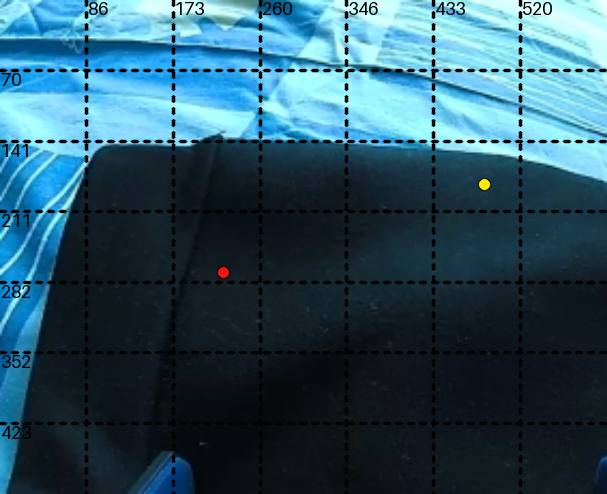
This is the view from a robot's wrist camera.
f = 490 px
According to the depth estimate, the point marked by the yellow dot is 0.142 m from the camera.
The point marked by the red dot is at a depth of 0.130 m.
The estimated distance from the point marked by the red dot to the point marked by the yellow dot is 0.081 m.
